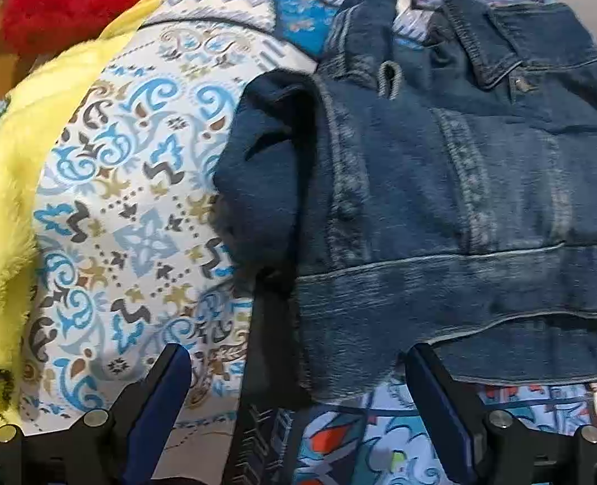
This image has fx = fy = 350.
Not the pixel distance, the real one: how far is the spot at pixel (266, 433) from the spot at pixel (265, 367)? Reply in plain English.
Measured in 3D, the distance from the spot at pixel (266, 433) to the spot at pixel (265, 367) is 3.5 centimeters.
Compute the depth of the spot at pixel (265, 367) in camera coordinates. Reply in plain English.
The spot at pixel (265, 367) appears at a camera distance of 16.0 centimeters.
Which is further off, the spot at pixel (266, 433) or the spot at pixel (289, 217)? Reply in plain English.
Of the spot at pixel (266, 433) and the spot at pixel (289, 217), the one sitting further away is the spot at pixel (266, 433).
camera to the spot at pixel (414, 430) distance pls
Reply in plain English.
The range from the camera to the spot at pixel (414, 430) is 16.2 centimeters.
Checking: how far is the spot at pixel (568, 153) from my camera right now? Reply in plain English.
Relative to the camera, the spot at pixel (568, 153) sits at a depth of 13.1 centimeters.
